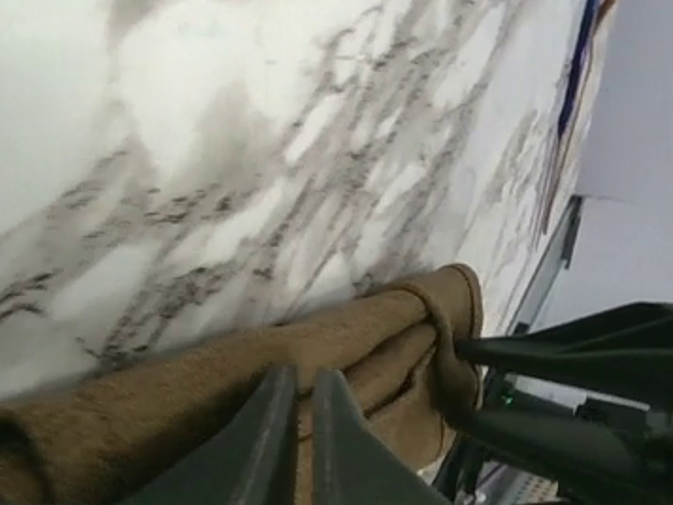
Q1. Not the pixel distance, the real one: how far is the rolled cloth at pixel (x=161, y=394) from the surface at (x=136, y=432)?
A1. In the real scene, the rolled cloth at pixel (x=161, y=394) and the surface at (x=136, y=432) are separated by 9 mm, point to point.

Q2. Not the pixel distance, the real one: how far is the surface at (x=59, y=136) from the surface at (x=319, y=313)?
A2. In the real scene, the surface at (x=59, y=136) and the surface at (x=319, y=313) are separated by 105 mm, point to point.

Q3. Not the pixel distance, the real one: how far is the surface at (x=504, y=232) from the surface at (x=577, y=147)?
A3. In the real scene, the surface at (x=504, y=232) and the surface at (x=577, y=147) are separated by 289 mm, point to point.

